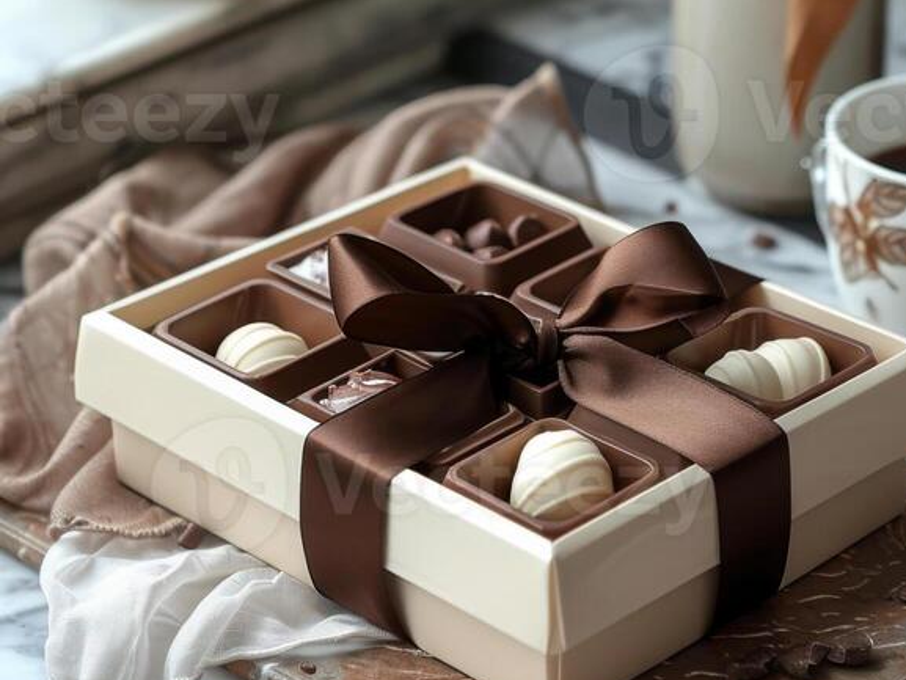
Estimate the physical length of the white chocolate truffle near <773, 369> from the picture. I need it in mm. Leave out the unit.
37

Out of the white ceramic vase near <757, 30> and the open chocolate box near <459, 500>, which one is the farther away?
white ceramic vase

